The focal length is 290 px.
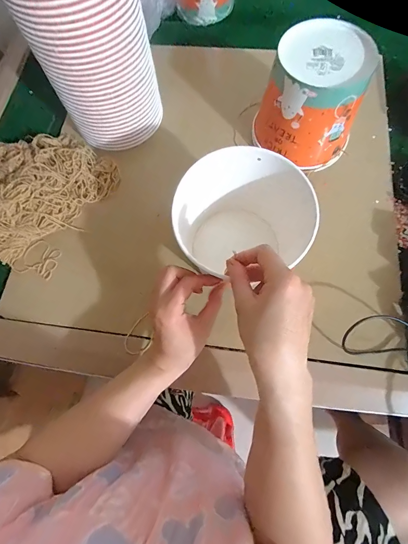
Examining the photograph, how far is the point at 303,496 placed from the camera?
264 millimetres

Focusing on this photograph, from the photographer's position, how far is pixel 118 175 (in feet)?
1.68

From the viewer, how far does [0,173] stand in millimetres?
505

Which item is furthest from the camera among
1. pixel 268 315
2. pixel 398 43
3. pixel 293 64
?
pixel 398 43

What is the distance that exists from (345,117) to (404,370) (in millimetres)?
359

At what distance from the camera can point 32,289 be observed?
0.48m

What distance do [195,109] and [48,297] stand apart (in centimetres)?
60.0

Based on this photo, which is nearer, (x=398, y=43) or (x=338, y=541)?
(x=338, y=541)

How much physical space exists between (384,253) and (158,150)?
16.54 inches

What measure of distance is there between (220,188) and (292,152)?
0.16 m

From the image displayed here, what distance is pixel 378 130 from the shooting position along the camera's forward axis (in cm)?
52.3

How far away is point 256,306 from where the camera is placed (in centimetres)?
24.3

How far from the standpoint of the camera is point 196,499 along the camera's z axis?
308 mm

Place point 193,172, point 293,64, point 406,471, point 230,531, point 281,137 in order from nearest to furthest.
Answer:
point 230,531
point 193,172
point 293,64
point 281,137
point 406,471

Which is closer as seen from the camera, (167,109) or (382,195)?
(382,195)

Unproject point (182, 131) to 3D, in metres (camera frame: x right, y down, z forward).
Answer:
(-0.060, -0.389, 0.812)

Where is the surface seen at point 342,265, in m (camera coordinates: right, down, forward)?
(0.212, -0.010, 0.452)

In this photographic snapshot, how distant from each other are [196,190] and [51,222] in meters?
0.26

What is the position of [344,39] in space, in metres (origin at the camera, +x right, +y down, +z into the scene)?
(0.195, -0.322, 0.407)

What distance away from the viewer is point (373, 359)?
397 millimetres

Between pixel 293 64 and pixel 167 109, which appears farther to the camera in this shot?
pixel 167 109

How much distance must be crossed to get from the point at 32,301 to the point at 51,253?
85 millimetres

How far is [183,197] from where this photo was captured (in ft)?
1.17
